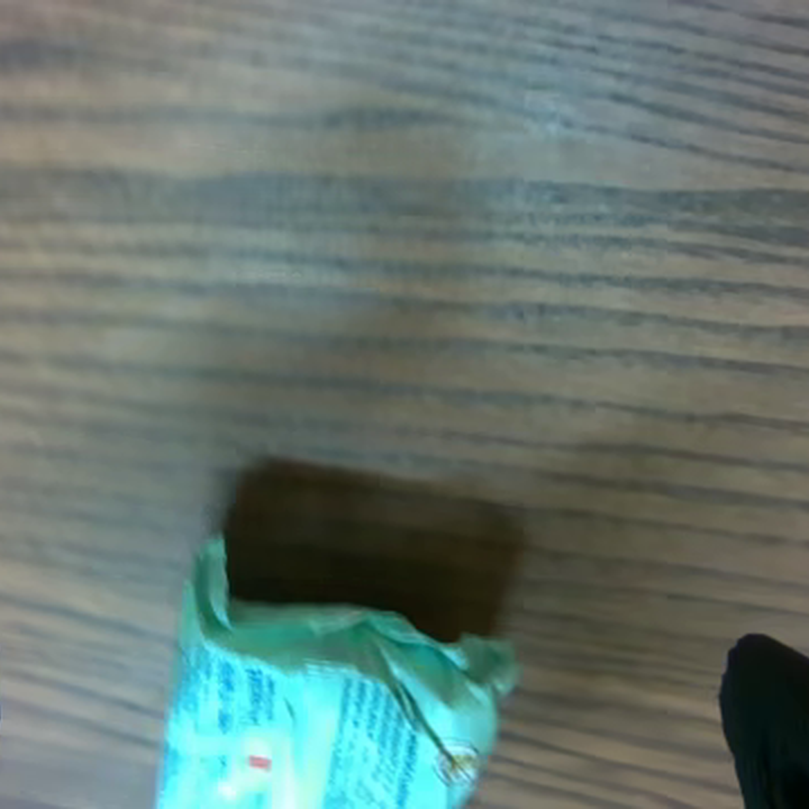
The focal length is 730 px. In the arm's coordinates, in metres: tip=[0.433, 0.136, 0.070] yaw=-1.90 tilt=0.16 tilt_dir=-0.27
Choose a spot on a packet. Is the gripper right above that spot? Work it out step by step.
Packet: at (331, 708)
Where the gripper would land: (378, 467)
Gap right in the image ≈ -0.008 m
Gap up in the image ≈ -0.035 m
Image right, in the arm's axes = (cos(yaw), sin(yaw)) = (cos(-1.90), sin(-1.90)) = (-0.323, -0.946)
Image up, in the arm's axes = (-sin(yaw), cos(yaw)) = (0.946, -0.323)
Move = gap right × image right + gap up × image up = -0.008 × (-0.323, -0.946) + (-0.035) × (0.946, -0.323) = (-0.031, 0.019) m
Goal = tip + move = (0.433, 0.136) + (-0.031, 0.019) = (0.402, 0.155) m
Length of the move = √((-0.031)² + 0.019²) = 0.036 m
Lined up (within 0.02 m)? 0.036 ≥ 0.02, so no
